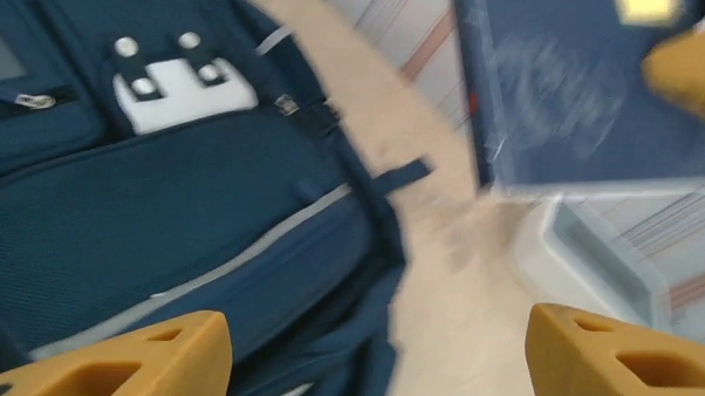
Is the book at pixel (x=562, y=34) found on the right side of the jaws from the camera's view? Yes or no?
yes
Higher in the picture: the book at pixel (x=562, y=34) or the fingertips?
the book at pixel (x=562, y=34)
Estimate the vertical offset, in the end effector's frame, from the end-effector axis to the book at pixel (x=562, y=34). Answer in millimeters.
up by 36
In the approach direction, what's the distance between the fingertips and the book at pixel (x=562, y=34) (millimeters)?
121
